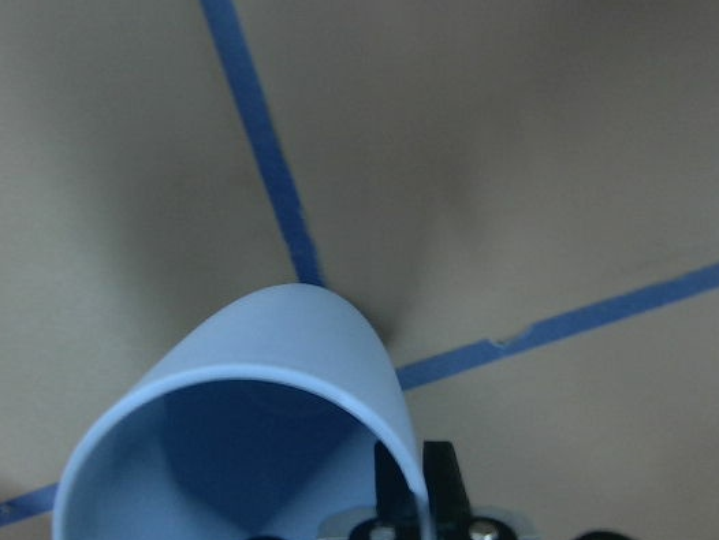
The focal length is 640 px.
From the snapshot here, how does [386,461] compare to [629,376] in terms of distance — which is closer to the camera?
[386,461]

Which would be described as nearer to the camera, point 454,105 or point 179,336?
point 454,105

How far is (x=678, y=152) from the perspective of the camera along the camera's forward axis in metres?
0.214

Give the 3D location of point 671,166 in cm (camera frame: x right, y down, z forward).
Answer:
(10.7, -3.6, 21.5)

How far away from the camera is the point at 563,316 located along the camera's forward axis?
9.10 inches

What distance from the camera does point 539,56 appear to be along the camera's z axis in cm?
20.2

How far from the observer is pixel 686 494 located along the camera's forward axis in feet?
0.852

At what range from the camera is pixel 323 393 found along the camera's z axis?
133mm

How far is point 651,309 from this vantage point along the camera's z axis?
0.762 ft

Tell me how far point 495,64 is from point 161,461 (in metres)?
0.156

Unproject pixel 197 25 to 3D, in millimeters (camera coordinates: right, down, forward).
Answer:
(-50, -75, 195)

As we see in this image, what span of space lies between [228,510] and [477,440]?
0.100 meters

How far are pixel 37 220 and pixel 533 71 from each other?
0.555 ft

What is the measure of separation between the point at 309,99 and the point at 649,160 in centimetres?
11.7

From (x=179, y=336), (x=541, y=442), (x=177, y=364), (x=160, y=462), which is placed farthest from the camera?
(x=541, y=442)

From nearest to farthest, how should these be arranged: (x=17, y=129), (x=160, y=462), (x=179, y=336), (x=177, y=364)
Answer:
1. (x=177, y=364)
2. (x=160, y=462)
3. (x=17, y=129)
4. (x=179, y=336)

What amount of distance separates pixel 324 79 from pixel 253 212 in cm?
4.9

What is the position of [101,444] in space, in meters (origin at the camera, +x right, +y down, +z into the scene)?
(-0.060, 0.040, 0.150)

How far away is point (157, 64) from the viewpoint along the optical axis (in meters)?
0.198

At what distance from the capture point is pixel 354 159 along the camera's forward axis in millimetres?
209

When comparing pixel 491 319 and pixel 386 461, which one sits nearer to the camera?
pixel 386 461

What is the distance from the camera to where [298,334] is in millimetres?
159

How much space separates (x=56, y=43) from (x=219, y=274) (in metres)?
0.088
